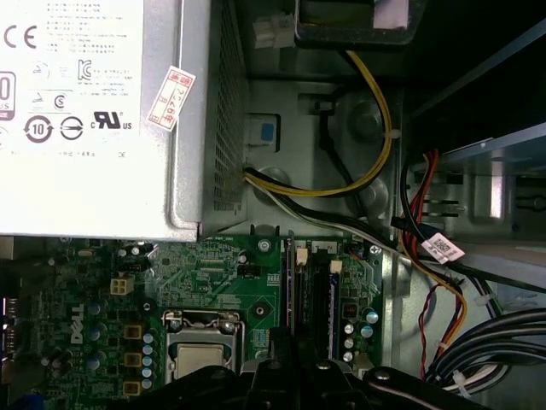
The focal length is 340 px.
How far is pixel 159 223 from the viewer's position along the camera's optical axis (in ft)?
0.27

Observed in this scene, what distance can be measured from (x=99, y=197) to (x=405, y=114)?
0.21 metres

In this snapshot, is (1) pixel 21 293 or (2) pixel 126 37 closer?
(2) pixel 126 37

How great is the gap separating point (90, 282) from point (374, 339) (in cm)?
19.0

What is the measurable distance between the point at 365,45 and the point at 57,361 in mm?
251

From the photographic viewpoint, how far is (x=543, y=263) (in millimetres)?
112

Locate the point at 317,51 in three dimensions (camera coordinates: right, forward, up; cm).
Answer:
(2.5, 18.3, 8.5)

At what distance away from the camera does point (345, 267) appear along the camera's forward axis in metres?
0.22

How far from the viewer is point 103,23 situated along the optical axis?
8.2cm

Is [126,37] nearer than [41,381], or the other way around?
[126,37]

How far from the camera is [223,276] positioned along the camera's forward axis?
22.1 centimetres

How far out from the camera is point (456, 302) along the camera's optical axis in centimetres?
21.7

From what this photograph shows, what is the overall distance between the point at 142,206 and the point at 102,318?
0.17m

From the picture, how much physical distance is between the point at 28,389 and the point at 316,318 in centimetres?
19.1

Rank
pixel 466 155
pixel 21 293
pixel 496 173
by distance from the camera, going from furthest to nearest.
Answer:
1. pixel 496 173
2. pixel 21 293
3. pixel 466 155

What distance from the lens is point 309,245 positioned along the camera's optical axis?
22.0 cm

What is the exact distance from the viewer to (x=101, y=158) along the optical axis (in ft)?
0.27

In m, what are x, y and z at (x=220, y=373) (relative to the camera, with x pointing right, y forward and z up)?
(-0.016, 0.104, -0.051)

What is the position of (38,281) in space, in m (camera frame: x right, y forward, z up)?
(-0.147, 0.212, -0.046)

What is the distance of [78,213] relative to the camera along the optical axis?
0.269 ft

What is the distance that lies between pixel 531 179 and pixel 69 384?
337 mm

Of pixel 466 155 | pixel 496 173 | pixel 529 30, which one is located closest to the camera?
pixel 529 30

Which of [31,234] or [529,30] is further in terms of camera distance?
[529,30]
